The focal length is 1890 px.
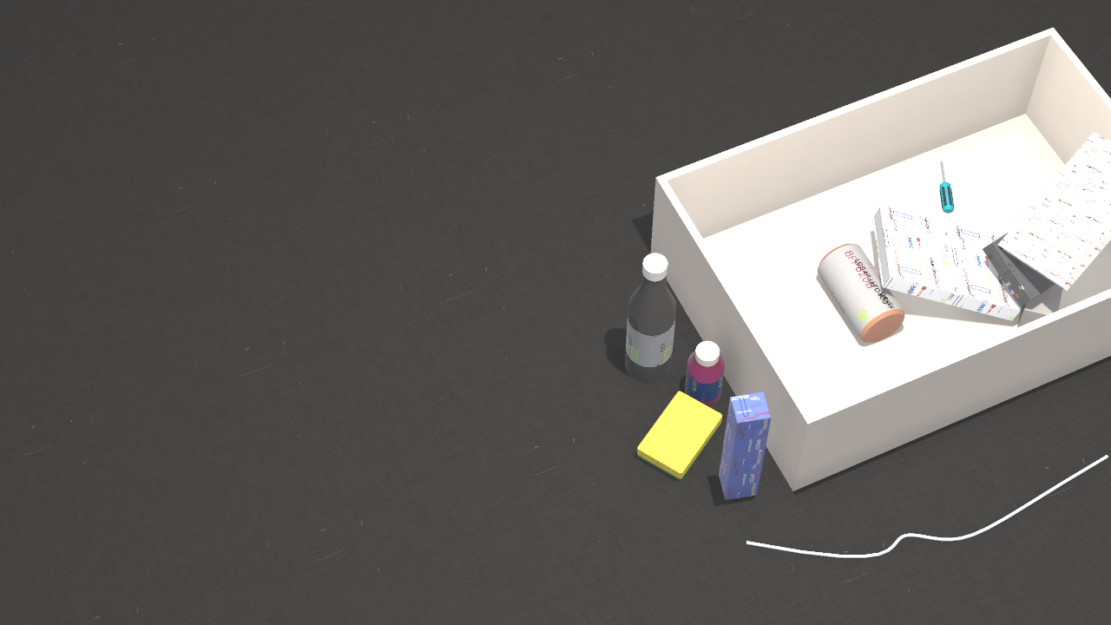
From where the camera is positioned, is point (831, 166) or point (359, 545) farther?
point (831, 166)

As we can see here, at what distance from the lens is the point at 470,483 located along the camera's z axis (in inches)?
93.29

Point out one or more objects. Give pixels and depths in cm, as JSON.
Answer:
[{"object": "bottle", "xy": [705, 373], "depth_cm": 236.6}]

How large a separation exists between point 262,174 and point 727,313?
2.337 ft

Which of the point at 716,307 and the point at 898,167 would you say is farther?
the point at 898,167

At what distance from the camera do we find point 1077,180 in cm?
238.3

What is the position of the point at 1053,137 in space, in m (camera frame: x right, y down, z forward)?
(0.695, -0.244, 2.638)

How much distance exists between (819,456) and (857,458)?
0.264 ft

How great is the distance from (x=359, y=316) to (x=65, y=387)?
391 mm

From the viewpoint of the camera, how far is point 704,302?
2419mm

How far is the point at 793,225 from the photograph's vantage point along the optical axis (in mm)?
2581

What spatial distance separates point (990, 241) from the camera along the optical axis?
2527 mm

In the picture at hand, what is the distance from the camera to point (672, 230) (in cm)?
243.4

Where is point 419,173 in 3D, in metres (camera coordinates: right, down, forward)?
(-0.189, -0.194, 2.635)

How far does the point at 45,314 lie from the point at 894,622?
117.0cm

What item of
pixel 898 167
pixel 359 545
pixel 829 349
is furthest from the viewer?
pixel 898 167

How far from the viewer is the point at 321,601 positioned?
7.487ft

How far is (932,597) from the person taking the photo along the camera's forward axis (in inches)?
89.87
